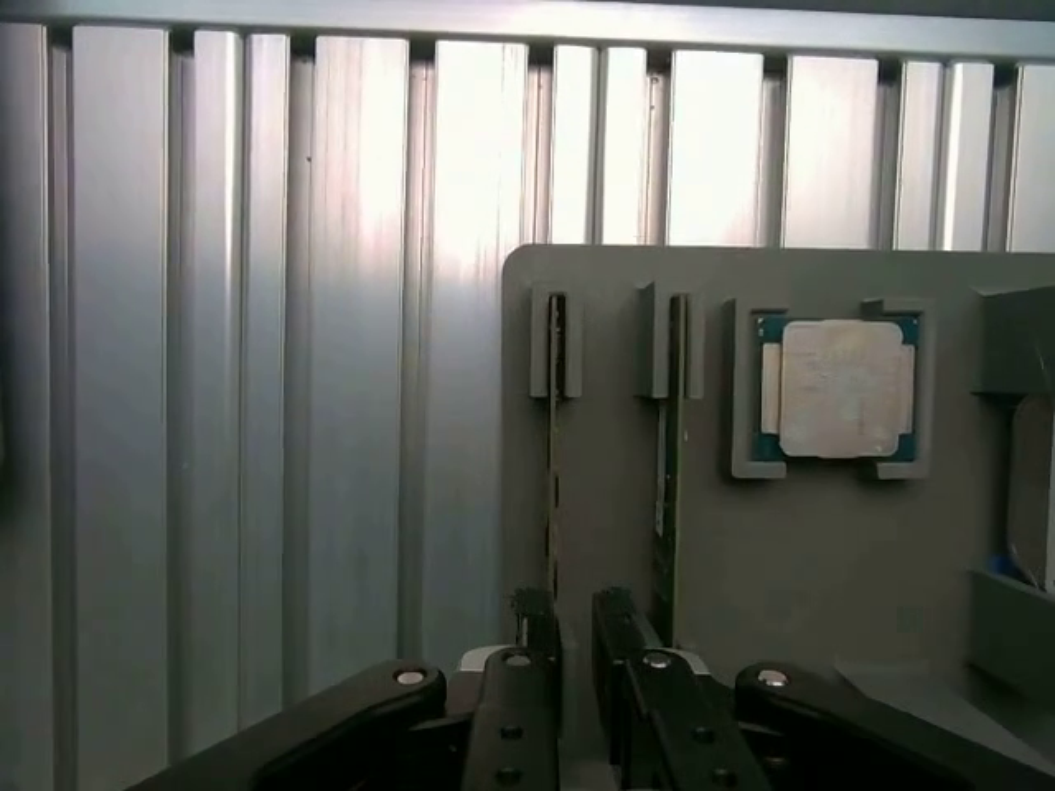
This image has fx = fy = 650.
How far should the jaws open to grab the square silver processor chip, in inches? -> From the image, the width of the square silver processor chip is estimated at 1.7 inches.
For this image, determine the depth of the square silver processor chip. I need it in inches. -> Looking through the camera, the square silver processor chip is about 8.0 inches away.
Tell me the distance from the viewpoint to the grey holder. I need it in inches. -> The grey holder lies at roughly 8.6 inches from the camera.
